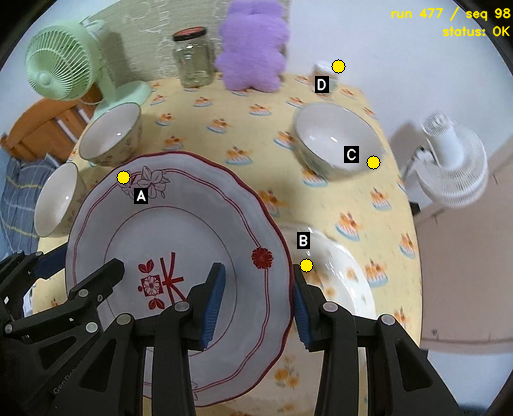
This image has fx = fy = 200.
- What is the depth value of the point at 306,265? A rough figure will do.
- The depth is 7 in.
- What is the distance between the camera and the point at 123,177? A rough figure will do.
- Its depth is about 5 in.
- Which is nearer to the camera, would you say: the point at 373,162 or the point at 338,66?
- the point at 373,162
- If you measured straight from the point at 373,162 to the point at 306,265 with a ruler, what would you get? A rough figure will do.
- Around 6 in.
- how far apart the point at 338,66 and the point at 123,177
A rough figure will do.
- Close to 21 in.
